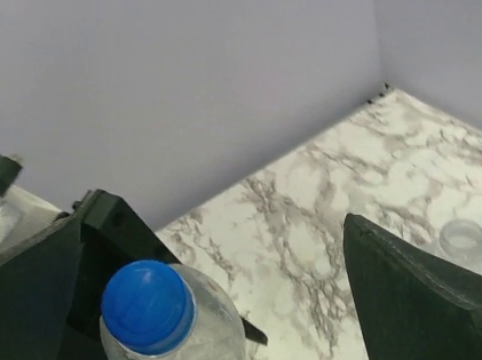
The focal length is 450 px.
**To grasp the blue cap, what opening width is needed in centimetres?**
roughly 3.4 centimetres

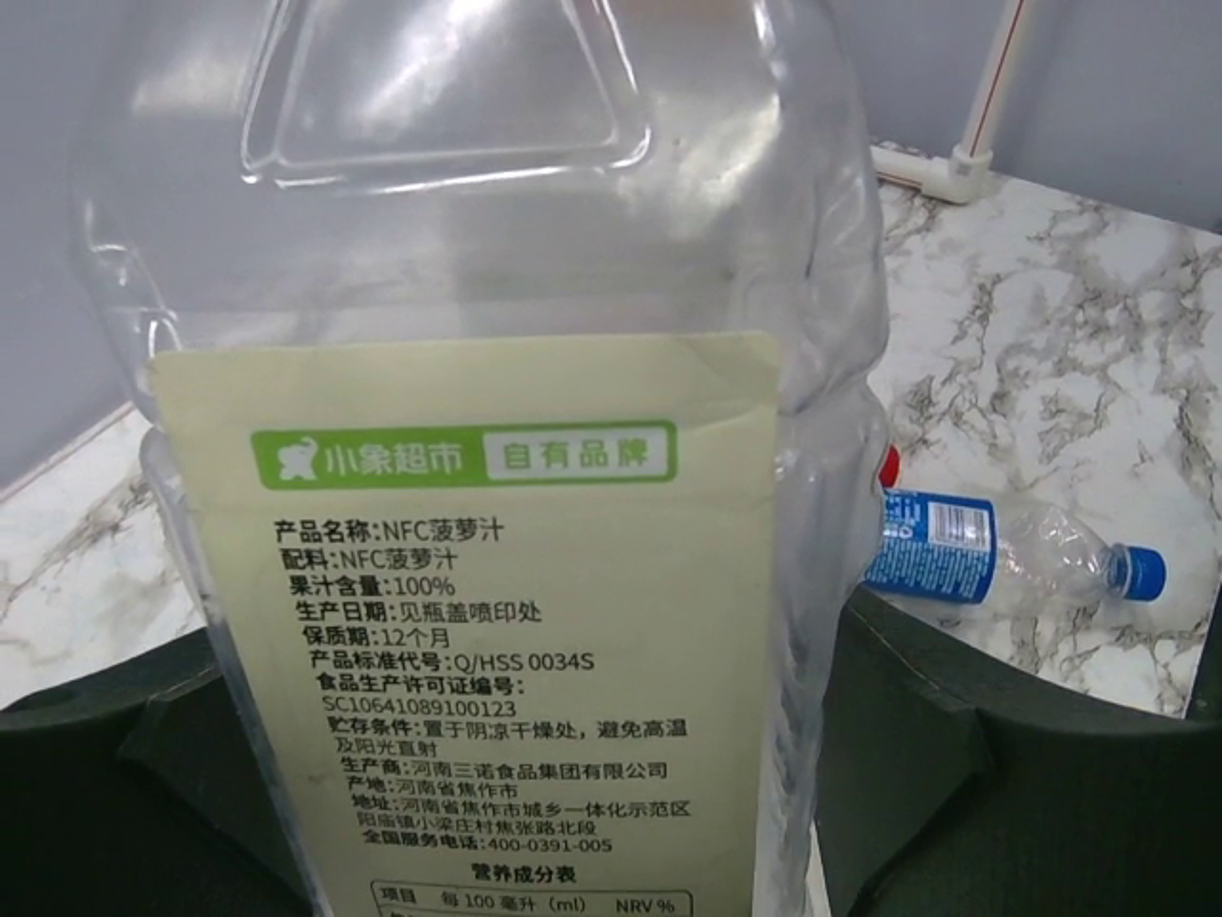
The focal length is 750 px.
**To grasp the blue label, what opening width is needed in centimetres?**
roughly 6.0 centimetres

